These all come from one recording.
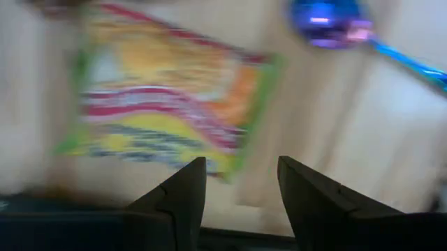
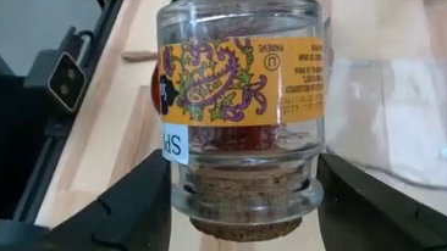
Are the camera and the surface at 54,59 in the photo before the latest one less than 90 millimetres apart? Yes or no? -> no
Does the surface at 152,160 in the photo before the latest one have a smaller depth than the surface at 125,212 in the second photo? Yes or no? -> no
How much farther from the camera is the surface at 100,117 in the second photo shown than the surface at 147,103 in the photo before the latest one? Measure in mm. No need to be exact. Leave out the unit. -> 227
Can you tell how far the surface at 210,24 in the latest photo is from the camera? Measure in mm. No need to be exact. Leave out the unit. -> 81
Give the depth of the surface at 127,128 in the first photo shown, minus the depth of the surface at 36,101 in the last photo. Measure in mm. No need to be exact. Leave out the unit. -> -199
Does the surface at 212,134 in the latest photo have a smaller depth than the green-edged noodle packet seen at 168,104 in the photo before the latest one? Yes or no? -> yes
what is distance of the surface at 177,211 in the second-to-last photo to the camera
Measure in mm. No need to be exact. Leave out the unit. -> 60
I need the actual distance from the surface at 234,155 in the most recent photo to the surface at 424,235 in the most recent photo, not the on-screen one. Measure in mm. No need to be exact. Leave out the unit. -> 37
